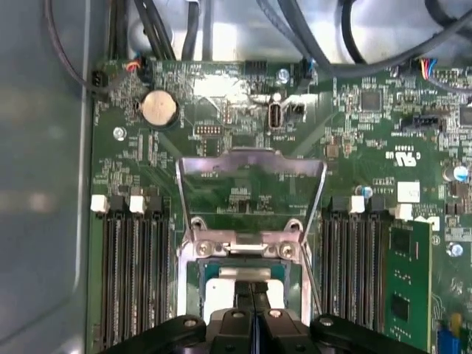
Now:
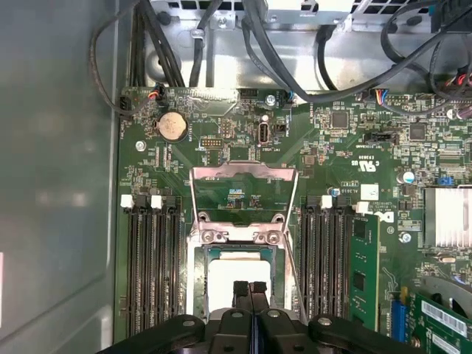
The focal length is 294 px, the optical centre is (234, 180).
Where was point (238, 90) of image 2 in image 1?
[243, 63]
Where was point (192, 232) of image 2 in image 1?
[184, 243]
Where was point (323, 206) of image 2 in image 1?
[353, 210]
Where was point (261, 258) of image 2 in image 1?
[272, 276]
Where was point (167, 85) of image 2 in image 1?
[153, 58]
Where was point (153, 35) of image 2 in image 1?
out of view
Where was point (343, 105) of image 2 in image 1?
[374, 82]
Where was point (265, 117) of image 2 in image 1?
[277, 96]
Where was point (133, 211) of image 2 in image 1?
[108, 216]
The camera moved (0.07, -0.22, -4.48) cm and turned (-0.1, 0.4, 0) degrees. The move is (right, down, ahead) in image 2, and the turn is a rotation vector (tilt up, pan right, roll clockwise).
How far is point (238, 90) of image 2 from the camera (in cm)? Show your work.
Match in image 1: (243, 63)
Lens distortion: small
With the camera's turn undone = (243, 63) rotated by (0.1, -0.4, 0) degrees = (241, 62)
Disparity in y = 62 - 90 = -28 px
Pixels from centre = 62 - 180 = -118 px
Depth = (focal length * move down - pixels from centre * move ahead) / disparity = (294 * (-0.22) - (-118) * (-4.48)) / (-28) = (-64.68 - 528.64) / (-28) = -593.32 / (-28) = 21.2 cm
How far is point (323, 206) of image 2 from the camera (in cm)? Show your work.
Match in image 1: (353, 210)
Lens distortion: small
With the camera's turn undone = (353, 210) rotated by (0.1, -0.4, 0) degrees = (351, 209)
Disparity in x = 351 - 323 = 28 px
Pixels from centre = 351 - 234 = 117 px
Depth = (focal length * move right - pixels from centre * move ahead) / disparity = (294 * 0.07 - 117 * (-4.48)) / 28 = (20.58 - (-524.16)) / 28 = 544.74 / 28 = 19.5 cm
